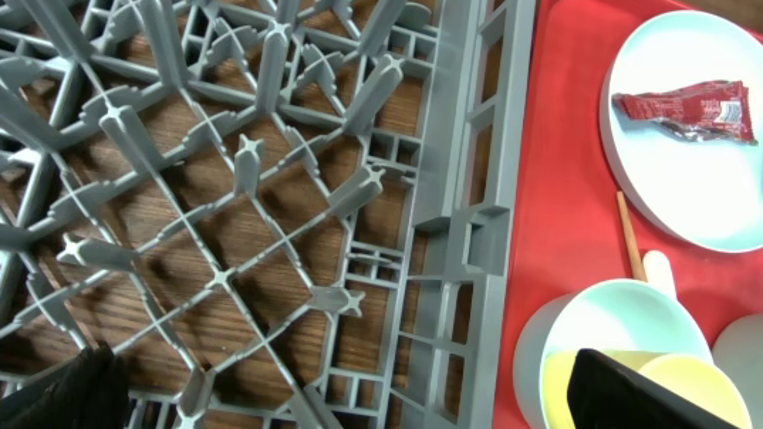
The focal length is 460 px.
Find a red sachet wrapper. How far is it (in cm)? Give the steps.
Location: (704, 110)
Endpoints: (684, 88), (684, 138)
Size in pixels = 138 - 88 = 50 px
Actual size ≈ 3.7 cm
Depth = focal length · actual size / size in pixels = 460 · 3.7 / 50 = 34.0 cm
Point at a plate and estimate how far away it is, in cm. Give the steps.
Location: (715, 189)
Endpoints: (701, 12), (701, 245)
Size in pixels = 245 - 12 = 233 px
Actual size ≈ 17.8 cm
Depth = focal length · actual size / size in pixels = 460 · 17.8 / 233 = 35.1 cm
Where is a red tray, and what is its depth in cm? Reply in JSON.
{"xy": [596, 4], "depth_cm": 35.3}
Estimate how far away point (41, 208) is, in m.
0.235
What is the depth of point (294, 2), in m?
0.251
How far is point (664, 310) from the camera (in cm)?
27.6
